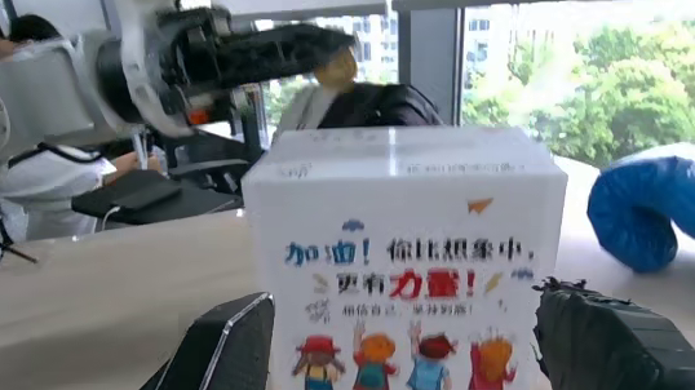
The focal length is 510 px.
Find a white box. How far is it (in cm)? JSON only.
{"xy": [406, 242], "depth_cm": 26.2}
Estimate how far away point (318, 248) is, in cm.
27.0
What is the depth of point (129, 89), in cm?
30.3
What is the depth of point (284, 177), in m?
0.263
